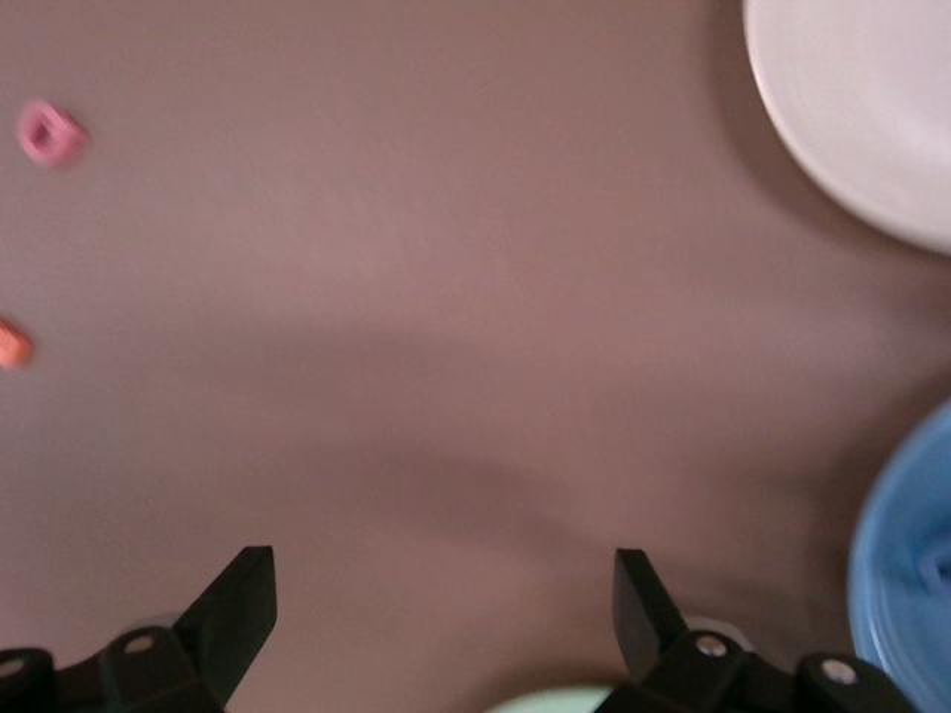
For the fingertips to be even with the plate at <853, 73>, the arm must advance 3.2 inches.
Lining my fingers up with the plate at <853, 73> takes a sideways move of 6.3 inches right.
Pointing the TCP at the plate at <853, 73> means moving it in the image up.
